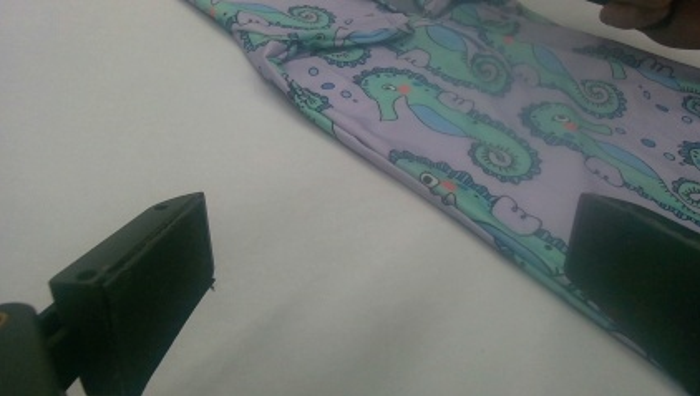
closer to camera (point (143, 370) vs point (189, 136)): point (143, 370)
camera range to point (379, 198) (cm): 17
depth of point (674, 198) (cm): 19
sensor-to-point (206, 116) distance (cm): 19
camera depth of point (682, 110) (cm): 25
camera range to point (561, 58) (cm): 27
